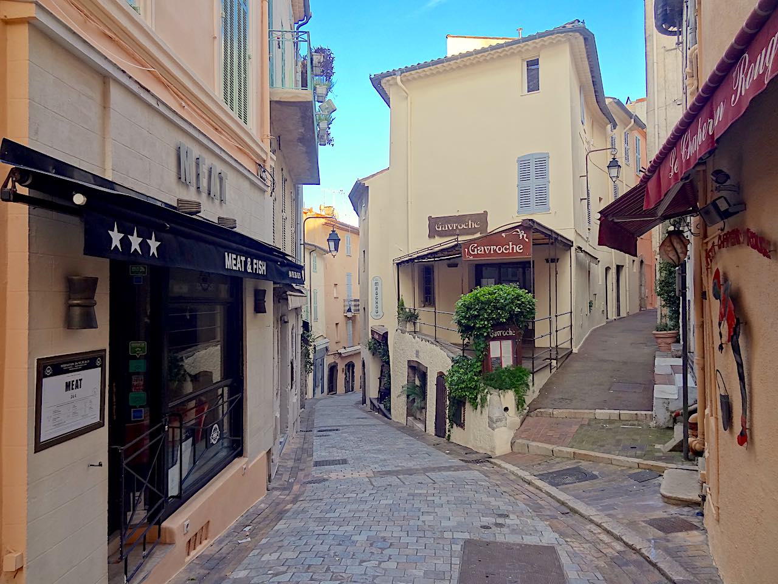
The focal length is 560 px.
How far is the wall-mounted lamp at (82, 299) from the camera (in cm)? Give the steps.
Edges: (82, 275), (81, 330)
Physical size ~ 36.2 cm
Apparent size = sqrt((82 - 81)**2 + (330 - 275)**2) = 55 px
Distance from the camera = focal length * physical size / apparent size = 560 * 36.2 / 55 = 368.6 cm
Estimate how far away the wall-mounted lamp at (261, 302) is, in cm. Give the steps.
Edges: (260, 288), (260, 314)
Physical size ~ 36.8 cm
Apparent size = 314 - 288 = 26 px
Distance from the camera = focal length * physical size / apparent size = 560 * 36.8 / 26 = 792.6 cm
